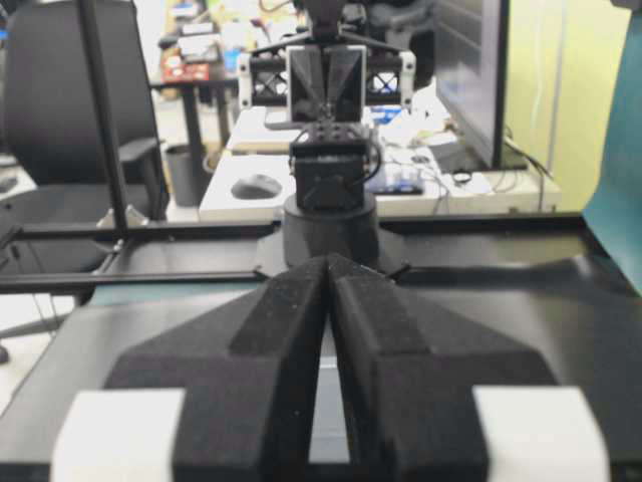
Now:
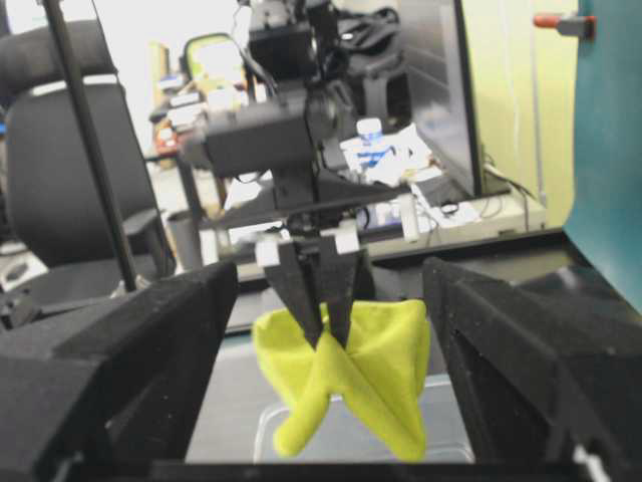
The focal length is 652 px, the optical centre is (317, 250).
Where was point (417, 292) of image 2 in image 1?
[420, 261]
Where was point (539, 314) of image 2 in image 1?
on the gripper
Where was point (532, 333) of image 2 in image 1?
on the gripper
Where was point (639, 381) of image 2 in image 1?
on the gripper
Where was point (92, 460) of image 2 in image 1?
on the gripper
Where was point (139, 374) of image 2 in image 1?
on the gripper
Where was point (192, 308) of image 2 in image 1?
on the gripper
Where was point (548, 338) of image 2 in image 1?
on the gripper
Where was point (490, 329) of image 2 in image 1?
on the gripper
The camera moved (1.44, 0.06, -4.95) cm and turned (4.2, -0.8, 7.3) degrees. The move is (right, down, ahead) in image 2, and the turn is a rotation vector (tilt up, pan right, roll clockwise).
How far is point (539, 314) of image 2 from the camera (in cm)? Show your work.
Match in image 1: it moves with the camera, so can't triangulate
Estimated depth ≈ 10.4 cm
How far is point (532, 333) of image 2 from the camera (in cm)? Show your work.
Match in image 1: it moves with the camera, so can't triangulate
Estimated depth ≈ 9.4 cm
